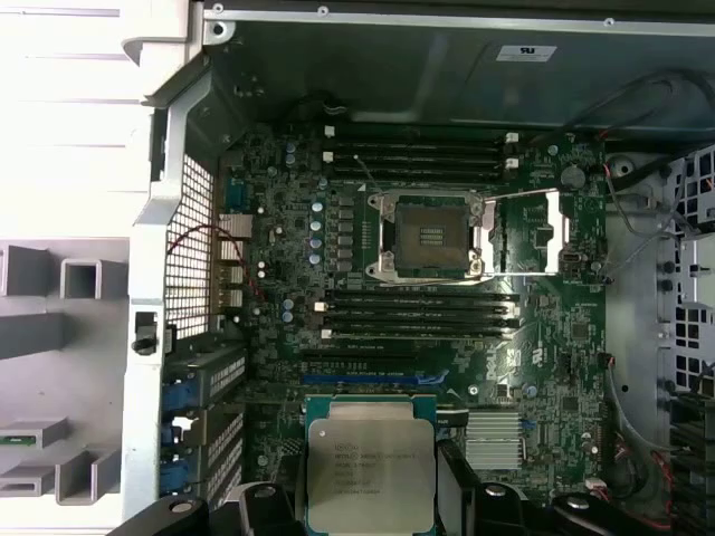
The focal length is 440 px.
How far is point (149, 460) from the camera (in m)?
0.20
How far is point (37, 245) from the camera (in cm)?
36.5
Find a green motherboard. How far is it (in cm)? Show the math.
Pixel: (426, 259)
Edges: (224, 311), (603, 315)
Span in pixels = sqrt((603 - 224)^2 + (315 - 311)^2) = 379 px
Real span: about 30.1 cm
Distance = focal length * real span / span in pixels = 440 * 30.1 / 379 = 34.9 cm
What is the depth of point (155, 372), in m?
0.20
